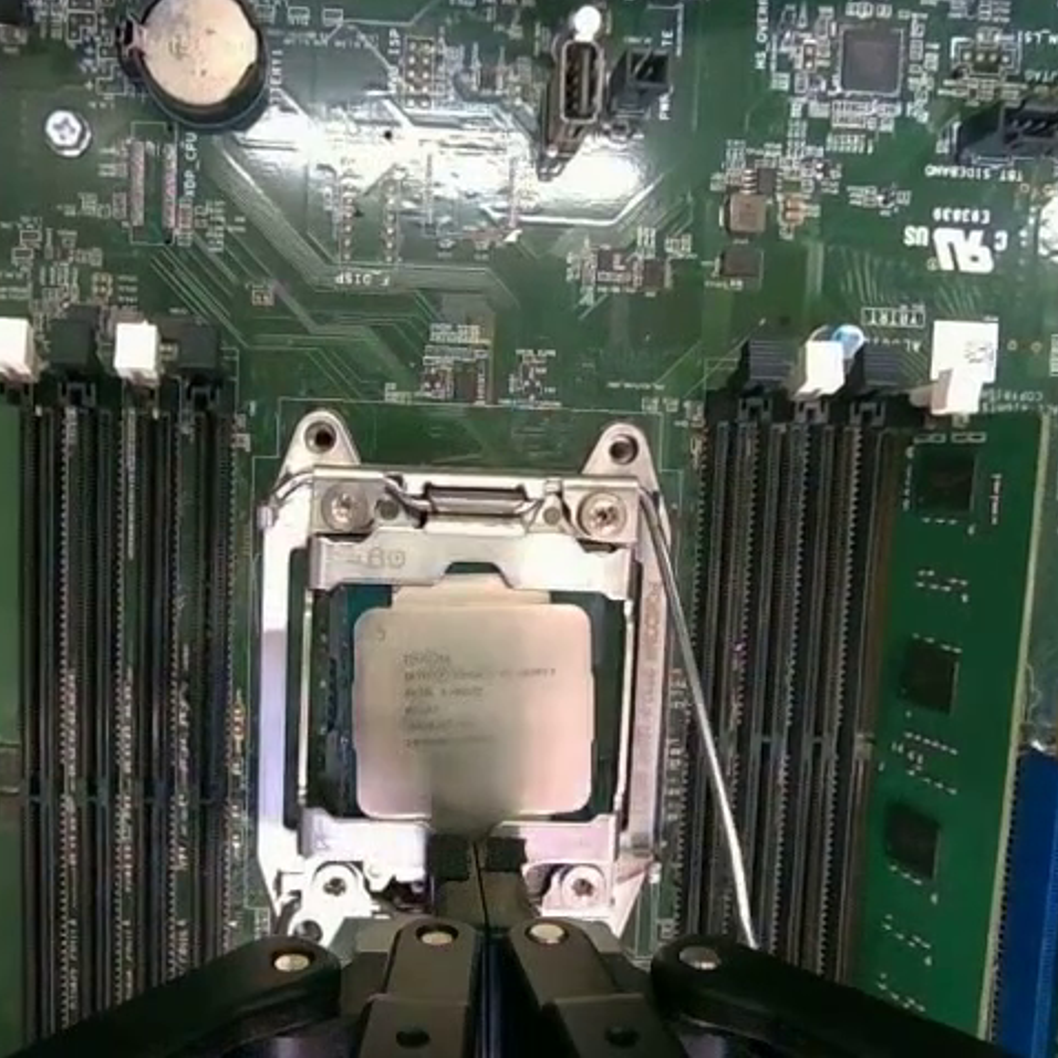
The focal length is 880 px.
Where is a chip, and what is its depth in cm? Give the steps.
Pixel: (870, 49)
Opposite edges: (842, 60), (901, 60)
Span in the image = 901 - 842 = 59 px
Physical span ≈ 1.1 cm
Depth = focal length · physical span / span in the image = 880 · 1.1 / 59 = 16.4 cm
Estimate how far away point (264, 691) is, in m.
0.162
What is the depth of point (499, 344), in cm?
16.2
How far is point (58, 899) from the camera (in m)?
0.163
